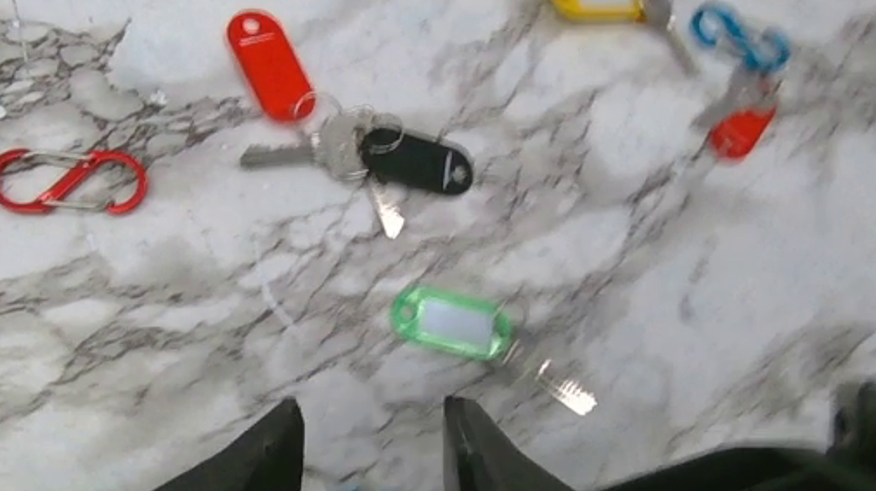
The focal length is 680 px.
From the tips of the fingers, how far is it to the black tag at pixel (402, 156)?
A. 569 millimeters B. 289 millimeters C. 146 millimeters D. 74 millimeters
C.
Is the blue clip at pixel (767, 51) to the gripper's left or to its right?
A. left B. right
B.
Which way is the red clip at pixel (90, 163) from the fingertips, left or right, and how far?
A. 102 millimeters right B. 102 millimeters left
B.
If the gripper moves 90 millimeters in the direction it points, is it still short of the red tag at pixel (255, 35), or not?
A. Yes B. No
A.
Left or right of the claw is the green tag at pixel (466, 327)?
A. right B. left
A.
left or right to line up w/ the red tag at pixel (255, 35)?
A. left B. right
A.
